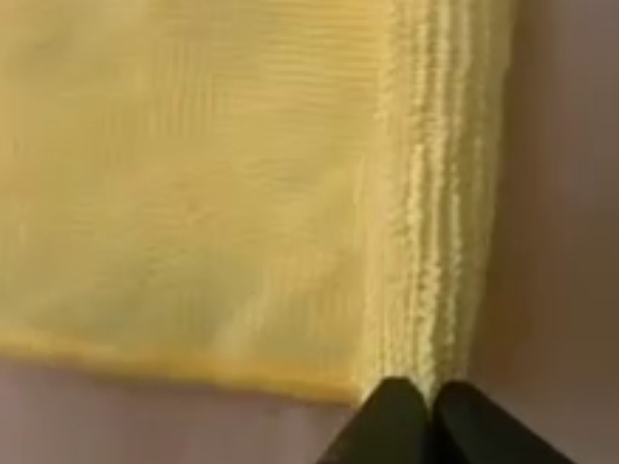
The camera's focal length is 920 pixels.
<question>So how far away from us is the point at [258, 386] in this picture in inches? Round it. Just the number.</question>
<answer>7</answer>
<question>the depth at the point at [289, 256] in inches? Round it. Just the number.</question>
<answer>6</answer>
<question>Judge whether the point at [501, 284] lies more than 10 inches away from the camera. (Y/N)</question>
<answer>N</answer>
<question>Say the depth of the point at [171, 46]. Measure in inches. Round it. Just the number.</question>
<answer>7</answer>
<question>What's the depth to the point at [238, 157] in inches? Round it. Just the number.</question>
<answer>7</answer>
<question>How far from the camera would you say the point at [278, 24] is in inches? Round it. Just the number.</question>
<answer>7</answer>
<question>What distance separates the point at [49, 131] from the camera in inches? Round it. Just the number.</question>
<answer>7</answer>
